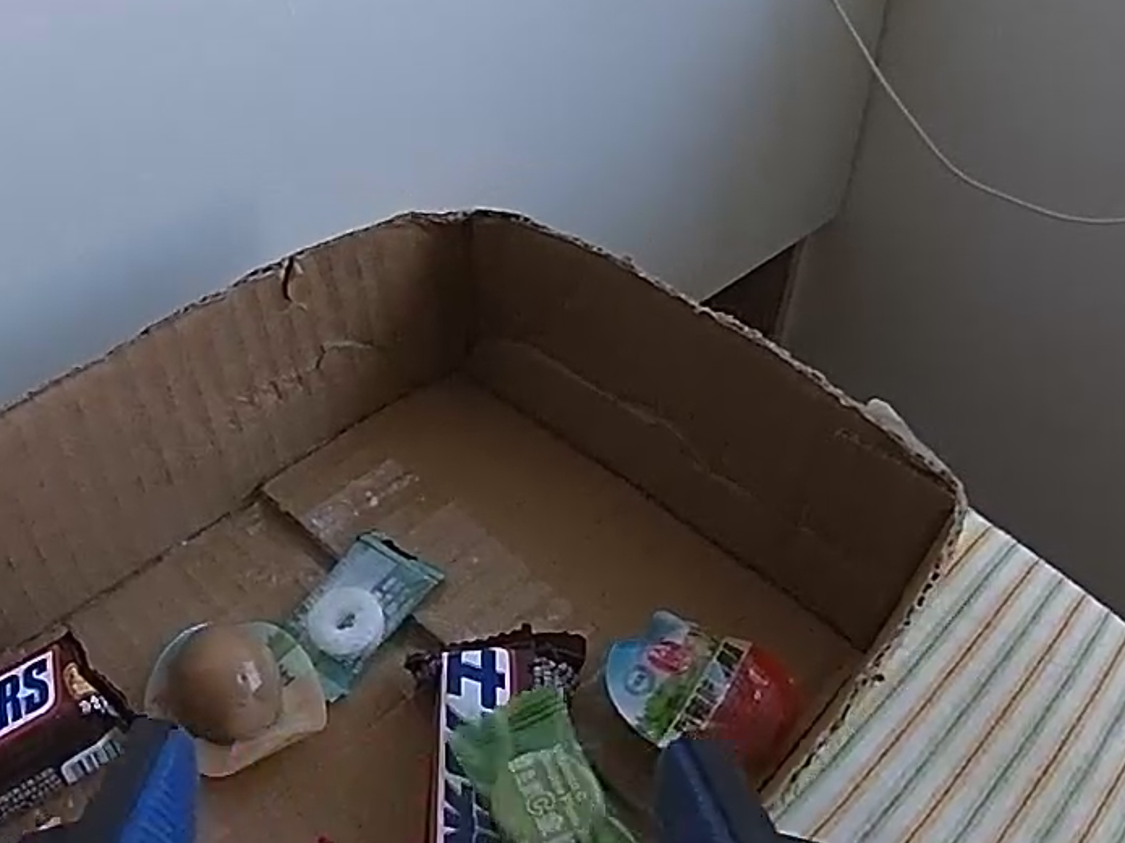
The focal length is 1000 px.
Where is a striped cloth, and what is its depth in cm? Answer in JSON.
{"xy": [1059, 767], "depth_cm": 21.1}
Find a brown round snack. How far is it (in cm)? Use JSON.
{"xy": [224, 686], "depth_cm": 22.1}
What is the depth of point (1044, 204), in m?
0.49
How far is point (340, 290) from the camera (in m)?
0.27
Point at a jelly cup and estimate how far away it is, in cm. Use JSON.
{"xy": [695, 686], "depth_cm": 20.8}
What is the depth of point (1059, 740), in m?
0.22
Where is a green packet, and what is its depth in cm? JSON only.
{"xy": [549, 808], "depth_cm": 18.7}
